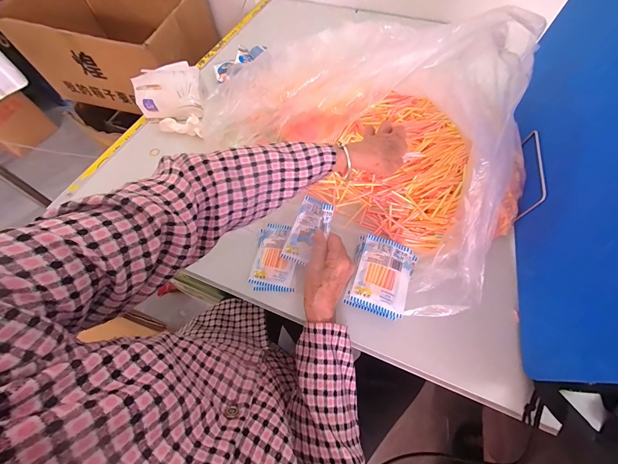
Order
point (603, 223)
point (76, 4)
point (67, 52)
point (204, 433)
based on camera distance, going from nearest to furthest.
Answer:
point (204, 433)
point (603, 223)
point (67, 52)
point (76, 4)

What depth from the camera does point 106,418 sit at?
15.6 cm

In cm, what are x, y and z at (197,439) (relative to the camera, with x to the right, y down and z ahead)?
(-8.5, 15.8, 20.6)

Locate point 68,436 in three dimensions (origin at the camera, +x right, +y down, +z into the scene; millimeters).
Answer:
(-125, 106, 139)

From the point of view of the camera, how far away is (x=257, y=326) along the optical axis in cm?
50.6

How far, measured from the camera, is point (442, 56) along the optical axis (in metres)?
0.416

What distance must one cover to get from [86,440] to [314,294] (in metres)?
0.238

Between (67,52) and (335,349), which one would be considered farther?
(67,52)

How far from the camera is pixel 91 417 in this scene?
150 mm

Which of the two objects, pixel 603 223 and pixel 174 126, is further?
pixel 174 126

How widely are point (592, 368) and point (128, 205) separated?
46.8 cm

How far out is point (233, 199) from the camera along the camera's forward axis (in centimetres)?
29.6

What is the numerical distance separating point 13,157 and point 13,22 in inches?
41.29

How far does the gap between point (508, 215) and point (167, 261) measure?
0.491 meters

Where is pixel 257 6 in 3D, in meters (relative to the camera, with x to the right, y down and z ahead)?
(-0.160, -0.696, 0.831)

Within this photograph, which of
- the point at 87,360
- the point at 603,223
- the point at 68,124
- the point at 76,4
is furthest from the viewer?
the point at 68,124

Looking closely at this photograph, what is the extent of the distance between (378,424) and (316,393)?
282 mm

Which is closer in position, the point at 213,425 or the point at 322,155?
the point at 213,425

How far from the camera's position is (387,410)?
1.710 ft

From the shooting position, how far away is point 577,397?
0.343 metres

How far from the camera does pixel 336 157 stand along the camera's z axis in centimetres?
34.6

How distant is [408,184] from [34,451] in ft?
1.576

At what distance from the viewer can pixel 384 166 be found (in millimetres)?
377
